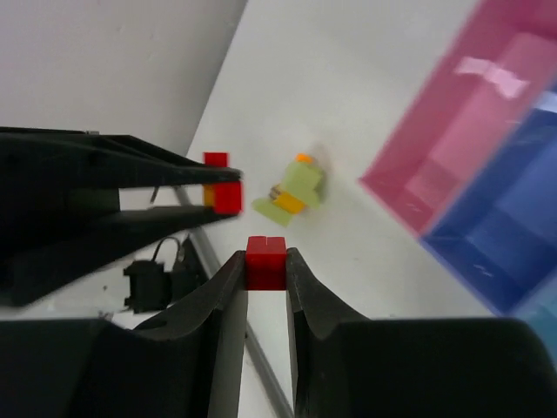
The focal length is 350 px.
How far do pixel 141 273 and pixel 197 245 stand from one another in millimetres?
135

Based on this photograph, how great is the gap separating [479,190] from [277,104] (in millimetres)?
346

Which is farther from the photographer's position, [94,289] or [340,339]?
[94,289]

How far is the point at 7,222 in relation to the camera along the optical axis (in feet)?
0.41

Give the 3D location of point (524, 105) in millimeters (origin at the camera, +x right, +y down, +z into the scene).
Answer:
(190, -82, 264)

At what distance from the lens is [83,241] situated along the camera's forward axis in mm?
143

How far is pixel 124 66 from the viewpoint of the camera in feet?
2.09

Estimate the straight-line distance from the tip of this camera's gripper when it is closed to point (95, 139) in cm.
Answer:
10.7

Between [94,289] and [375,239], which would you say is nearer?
[375,239]

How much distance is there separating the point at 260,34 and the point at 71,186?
0.51m

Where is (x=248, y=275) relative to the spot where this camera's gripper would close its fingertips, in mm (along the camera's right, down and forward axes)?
(-7, 5, -19)

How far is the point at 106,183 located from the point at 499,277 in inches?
10.29

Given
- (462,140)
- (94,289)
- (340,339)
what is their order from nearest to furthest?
(340,339) → (462,140) → (94,289)

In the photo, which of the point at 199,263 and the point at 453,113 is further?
the point at 199,263

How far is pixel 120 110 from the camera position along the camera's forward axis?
2.250 ft

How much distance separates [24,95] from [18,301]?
0.63m

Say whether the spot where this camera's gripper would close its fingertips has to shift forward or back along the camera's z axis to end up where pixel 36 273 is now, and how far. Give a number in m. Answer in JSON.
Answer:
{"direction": "back", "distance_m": 0.021}

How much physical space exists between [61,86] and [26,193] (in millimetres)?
610

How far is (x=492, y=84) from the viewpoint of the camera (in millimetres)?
275

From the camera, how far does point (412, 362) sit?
3.1 cm

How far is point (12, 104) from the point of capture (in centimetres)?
58.9

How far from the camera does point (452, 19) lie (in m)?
0.32

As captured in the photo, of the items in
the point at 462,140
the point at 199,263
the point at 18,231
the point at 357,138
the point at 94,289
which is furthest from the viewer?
the point at 199,263

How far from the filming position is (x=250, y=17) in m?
0.59

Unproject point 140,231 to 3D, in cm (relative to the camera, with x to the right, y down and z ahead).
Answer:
(-6.5, 0.9, 15.9)

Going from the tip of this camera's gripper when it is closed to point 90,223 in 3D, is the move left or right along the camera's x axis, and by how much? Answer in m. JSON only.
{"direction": "left", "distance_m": 0.083}

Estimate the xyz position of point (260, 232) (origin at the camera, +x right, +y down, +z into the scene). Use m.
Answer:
(-0.030, 0.032, 0.522)
